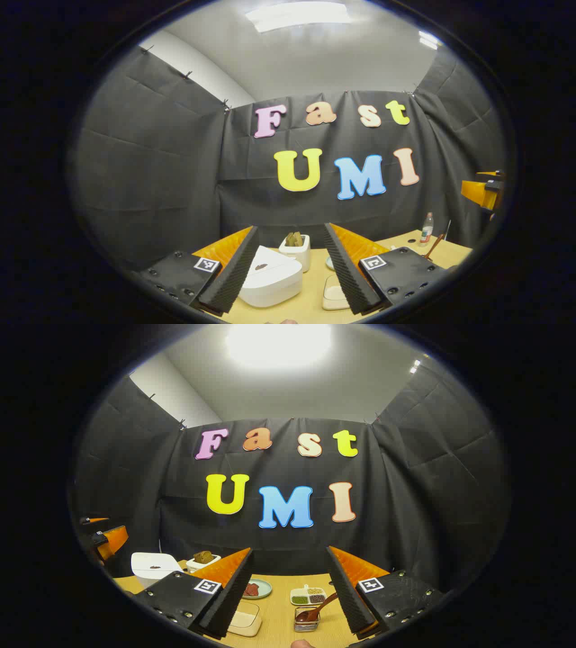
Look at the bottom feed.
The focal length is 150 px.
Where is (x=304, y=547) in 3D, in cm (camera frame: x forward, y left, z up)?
(83.1, -9.2, -42.0)

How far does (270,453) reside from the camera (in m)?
1.022

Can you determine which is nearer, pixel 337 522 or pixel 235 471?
pixel 337 522

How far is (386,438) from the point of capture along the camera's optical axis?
0.920 meters

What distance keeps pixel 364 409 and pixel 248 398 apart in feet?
6.682

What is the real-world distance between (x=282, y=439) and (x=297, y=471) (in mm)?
332

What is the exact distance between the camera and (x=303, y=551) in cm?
82.4

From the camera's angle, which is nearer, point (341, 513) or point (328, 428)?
point (341, 513)

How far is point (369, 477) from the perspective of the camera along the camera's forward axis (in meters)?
0.944

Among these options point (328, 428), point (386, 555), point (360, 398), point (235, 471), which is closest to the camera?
point (386, 555)

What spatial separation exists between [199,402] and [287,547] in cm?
289.9

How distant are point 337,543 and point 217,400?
2.994 m

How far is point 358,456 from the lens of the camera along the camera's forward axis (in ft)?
3.337

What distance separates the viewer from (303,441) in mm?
1054

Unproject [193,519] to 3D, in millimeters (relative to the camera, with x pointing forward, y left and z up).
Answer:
(833, 685, -244)

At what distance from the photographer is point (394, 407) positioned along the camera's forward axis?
750 mm

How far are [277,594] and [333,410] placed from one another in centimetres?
282.0

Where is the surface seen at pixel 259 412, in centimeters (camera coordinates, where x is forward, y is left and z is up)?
(237.8, 59.0, 165.5)

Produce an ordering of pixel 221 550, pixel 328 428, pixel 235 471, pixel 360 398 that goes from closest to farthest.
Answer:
1. pixel 221 550
2. pixel 235 471
3. pixel 328 428
4. pixel 360 398

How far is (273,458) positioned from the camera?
3.318ft

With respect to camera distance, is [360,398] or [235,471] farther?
[360,398]

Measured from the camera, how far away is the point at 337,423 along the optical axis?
113.0 cm

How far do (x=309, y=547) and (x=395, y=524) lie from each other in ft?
1.870
